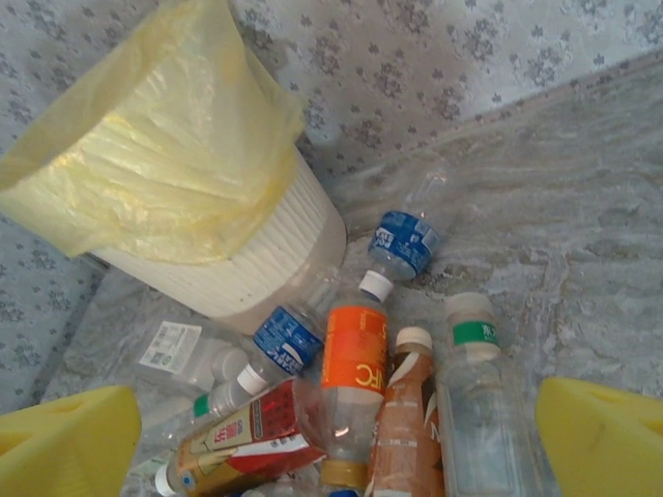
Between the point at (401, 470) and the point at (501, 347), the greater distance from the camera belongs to the point at (501, 347).
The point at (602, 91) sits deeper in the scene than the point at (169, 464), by 6.5cm.
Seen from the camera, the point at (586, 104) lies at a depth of 46.2cm.
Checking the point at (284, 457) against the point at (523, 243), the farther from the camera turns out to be the point at (523, 243).
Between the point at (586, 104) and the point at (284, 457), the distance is 49.5cm.
